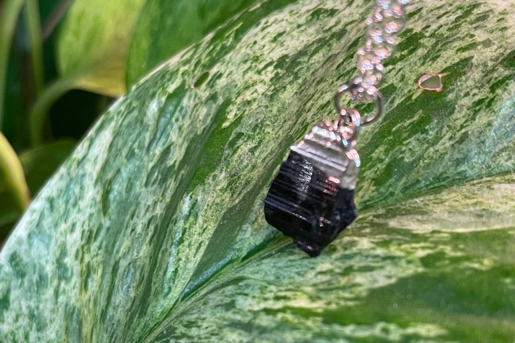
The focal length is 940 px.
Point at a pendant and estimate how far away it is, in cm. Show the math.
Location: (317, 185)
Opposite edges: (295, 242), (344, 112)
Size in pixels = √((344 − 295)² + (242 − 112)²) = 139 px
Actual size ≈ 1.7 cm
Distance = focal length × actual size ÷ size in pixels = 940 × 1.7 ÷ 139 = 11.5 cm
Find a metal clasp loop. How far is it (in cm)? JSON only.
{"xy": [357, 96], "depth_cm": 11.8}
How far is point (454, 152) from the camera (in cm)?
11.5
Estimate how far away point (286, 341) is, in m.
0.102
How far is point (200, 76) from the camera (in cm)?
12.9
